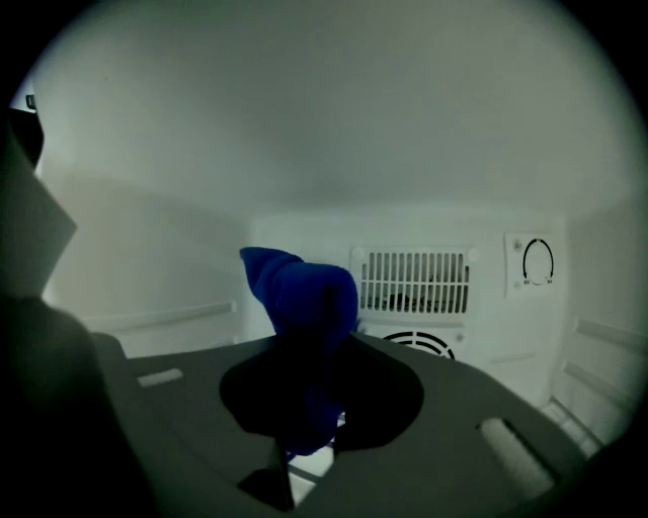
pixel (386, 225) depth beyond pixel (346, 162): 0.040 meters.
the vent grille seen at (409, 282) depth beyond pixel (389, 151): 0.044 meters.
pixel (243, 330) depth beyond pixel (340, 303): 0.064 meters.
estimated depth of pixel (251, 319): 0.156 meters.
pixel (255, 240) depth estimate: 0.161 meters.
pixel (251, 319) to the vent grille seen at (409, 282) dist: 0.164 meters.
